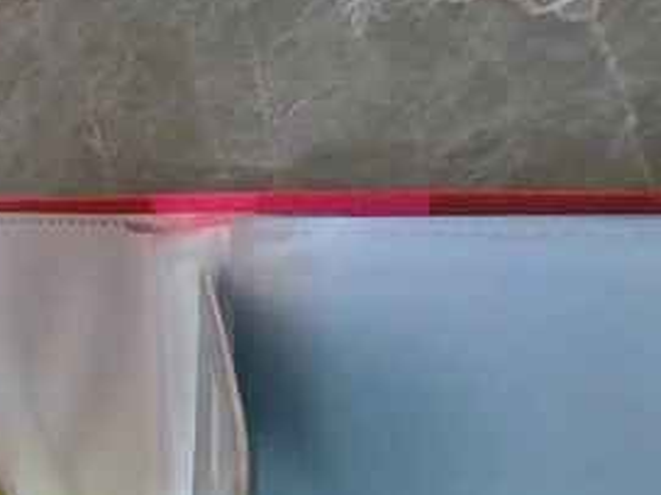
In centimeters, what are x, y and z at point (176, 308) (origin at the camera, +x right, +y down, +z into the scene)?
(-2.0, 0.8, 12.0)

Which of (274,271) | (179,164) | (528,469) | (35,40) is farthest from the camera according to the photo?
(35,40)

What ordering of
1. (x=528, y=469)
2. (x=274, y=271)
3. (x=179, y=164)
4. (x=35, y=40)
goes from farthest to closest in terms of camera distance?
(x=35, y=40) → (x=179, y=164) → (x=274, y=271) → (x=528, y=469)

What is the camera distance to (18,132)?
15.5cm

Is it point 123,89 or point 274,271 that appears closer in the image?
point 274,271

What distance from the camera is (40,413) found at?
0.142 metres

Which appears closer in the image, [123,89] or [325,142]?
[325,142]

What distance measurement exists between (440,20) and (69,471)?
8.5 centimetres

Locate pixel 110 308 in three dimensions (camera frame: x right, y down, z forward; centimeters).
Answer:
(-3.0, 0.8, 12.8)

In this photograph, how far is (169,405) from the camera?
12.3 cm

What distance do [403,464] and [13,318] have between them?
0.240 feet

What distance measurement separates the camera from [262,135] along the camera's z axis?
0.119 meters

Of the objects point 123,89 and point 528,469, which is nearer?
point 528,469

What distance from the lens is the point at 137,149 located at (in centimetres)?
13.5

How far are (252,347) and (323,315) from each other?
0.013 m

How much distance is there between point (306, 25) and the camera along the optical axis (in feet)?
0.372

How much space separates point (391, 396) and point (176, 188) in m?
0.049

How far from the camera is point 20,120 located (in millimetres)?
154

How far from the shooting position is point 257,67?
119 millimetres

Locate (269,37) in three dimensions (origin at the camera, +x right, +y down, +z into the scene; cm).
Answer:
(-0.8, -2.5, 11.7)

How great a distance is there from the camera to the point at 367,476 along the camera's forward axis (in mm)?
99

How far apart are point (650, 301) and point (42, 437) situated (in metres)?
0.098

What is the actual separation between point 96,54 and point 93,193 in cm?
2.0
